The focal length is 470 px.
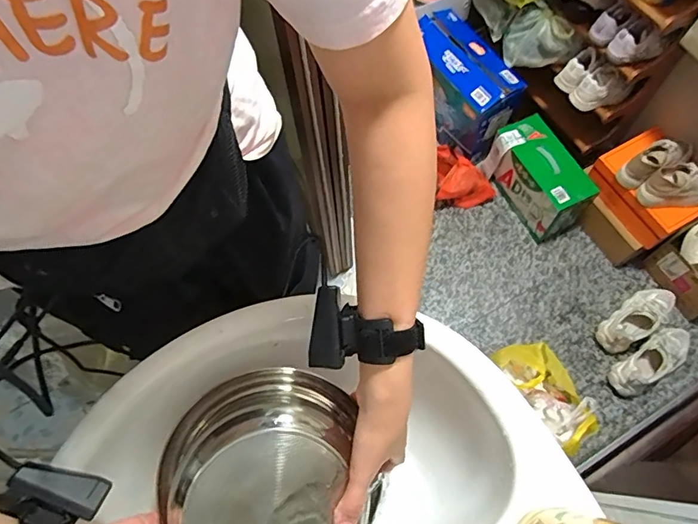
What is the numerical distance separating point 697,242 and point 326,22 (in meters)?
1.548

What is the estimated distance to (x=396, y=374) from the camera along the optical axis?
0.367 metres

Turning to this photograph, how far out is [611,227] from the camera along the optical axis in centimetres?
147.7

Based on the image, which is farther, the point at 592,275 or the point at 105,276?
the point at 592,275

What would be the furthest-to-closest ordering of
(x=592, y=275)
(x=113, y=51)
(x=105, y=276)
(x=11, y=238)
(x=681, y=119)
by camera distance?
(x=592, y=275) > (x=681, y=119) > (x=105, y=276) > (x=11, y=238) > (x=113, y=51)

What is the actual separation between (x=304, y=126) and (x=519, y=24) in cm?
98.3

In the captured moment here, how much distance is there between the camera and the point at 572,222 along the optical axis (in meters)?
1.548

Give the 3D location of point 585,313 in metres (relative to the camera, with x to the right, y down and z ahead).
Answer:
(0.761, 0.167, 1.480)

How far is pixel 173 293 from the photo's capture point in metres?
0.669

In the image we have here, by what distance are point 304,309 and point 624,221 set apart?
130.5cm

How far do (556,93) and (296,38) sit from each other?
1.155m

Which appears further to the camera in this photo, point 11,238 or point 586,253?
point 586,253

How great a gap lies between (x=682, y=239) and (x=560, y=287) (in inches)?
14.47

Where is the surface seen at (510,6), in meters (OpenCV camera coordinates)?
(0.486, -0.762, 1.407)

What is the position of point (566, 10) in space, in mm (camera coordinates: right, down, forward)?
(593, -682, 1268)

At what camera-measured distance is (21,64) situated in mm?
233

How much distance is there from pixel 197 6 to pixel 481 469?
1.514 feet

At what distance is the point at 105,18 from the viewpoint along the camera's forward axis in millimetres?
223

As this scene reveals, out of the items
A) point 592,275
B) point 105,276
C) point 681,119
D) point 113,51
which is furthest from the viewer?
point 592,275

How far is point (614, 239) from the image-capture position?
58.60 inches

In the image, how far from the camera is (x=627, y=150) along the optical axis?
1383 millimetres

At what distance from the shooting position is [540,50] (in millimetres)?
1399

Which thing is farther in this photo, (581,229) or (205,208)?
(581,229)
